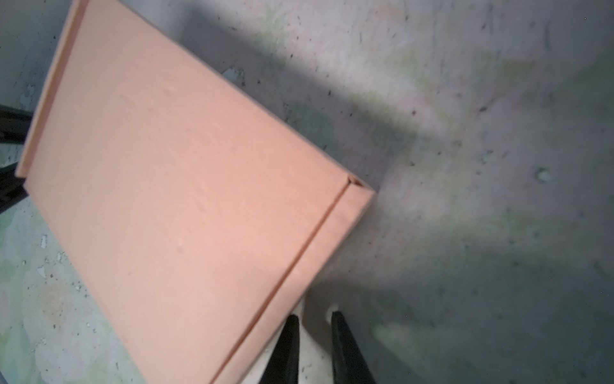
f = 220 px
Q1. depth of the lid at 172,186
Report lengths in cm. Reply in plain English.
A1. The lid at 172,186 has a depth from the camera of 8.3 cm.

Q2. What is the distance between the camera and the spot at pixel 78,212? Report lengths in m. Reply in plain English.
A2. The camera sees the spot at pixel 78,212 at a depth of 0.104 m.

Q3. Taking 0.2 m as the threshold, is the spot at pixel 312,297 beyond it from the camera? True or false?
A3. false

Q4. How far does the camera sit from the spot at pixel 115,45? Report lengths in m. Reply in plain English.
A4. The distance between the lens and the spot at pixel 115,45 is 0.097 m.

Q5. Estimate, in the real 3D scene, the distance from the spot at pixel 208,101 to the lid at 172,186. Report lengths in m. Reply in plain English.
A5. The actual distance between the spot at pixel 208,101 and the lid at 172,186 is close to 0.033 m.

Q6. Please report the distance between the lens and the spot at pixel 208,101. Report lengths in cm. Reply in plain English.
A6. From where the picture was taken, the spot at pixel 208,101 is about 7.8 cm away.

